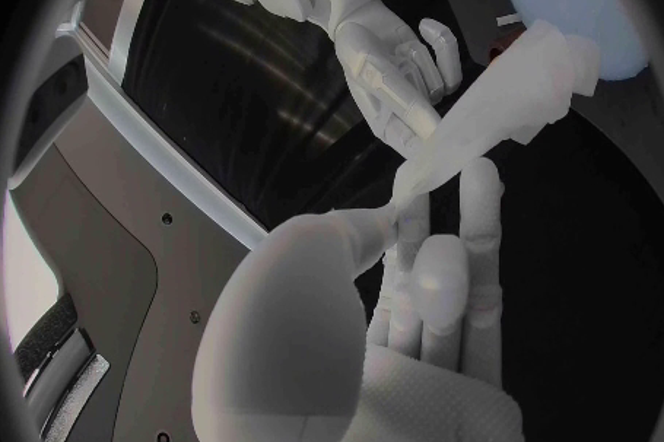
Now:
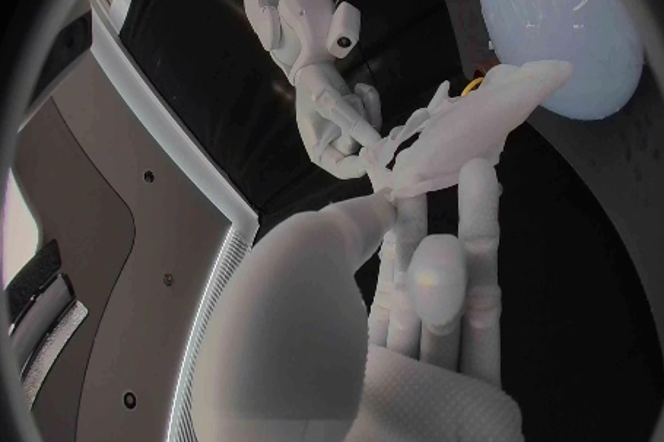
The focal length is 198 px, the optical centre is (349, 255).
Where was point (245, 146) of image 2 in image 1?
[259, 175]
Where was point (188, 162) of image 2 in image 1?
[205, 200]
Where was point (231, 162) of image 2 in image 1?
[247, 193]
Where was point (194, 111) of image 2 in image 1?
[205, 149]
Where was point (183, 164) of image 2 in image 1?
[199, 202]
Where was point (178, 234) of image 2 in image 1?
[201, 271]
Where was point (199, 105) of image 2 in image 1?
[208, 143]
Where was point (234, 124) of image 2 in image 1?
[245, 155]
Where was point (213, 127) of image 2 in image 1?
[225, 162]
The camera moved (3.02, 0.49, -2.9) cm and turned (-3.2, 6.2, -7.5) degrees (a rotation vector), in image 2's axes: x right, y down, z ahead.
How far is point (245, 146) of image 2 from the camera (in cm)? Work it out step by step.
Match in image 1: (259, 175)
Lens distortion: too large to triangulate
Depth by eye ~ 119.0 cm
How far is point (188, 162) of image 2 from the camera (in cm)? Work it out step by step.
Match in image 1: (205, 200)
Lens distortion: too large to triangulate
Depth by eye ~ 104.7 cm
